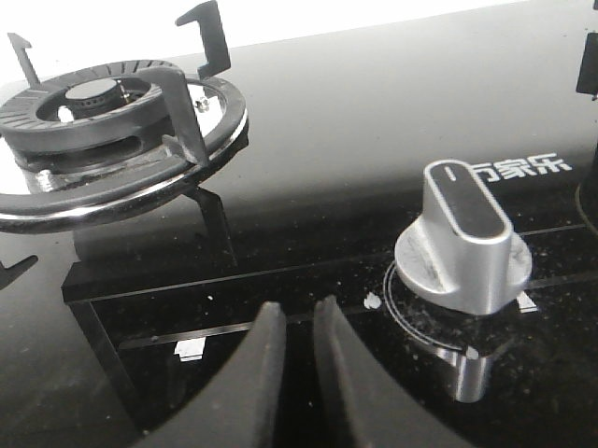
**Question:** If you measured from the camera, how much farther would the surface at (254, 21) be than the surface at (476, 306)?
**Answer:** around 404mm

**Question:** 200mm: is the surface at (524, 311) farther than that from the camera? True or false?
**Answer:** false

**Question:** How much is the distance from the surface at (254, 21) to the silver control knob at pixel (464, 238)?
**Answer:** around 479mm

